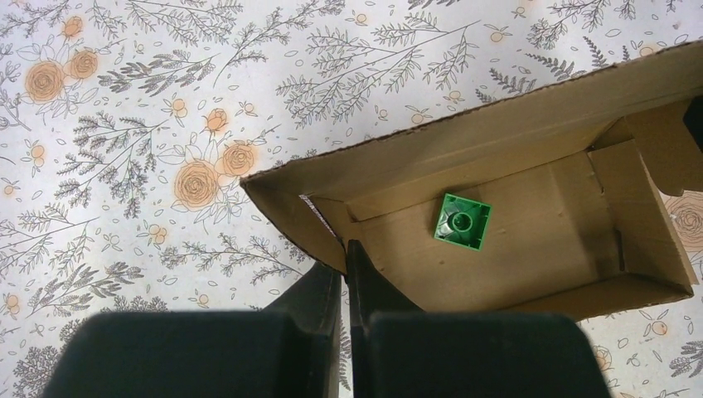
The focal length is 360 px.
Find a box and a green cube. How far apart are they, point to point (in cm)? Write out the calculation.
Box: pixel (564, 153), depth ≈ 24.4 cm
Green cube: pixel (464, 213), depth ≈ 24.2 cm
Offset in the image plane ≈ 8.1 cm
Depth offset = 24.4 - 24.2 = 0.2 cm
Total distance = sqrt(offset in the image plane^2 + depth offset^2) = sqrt(8.1^2 + 0.2^2) = 8.1 cm
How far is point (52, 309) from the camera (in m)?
0.30
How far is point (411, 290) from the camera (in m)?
0.26
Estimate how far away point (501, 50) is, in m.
0.27
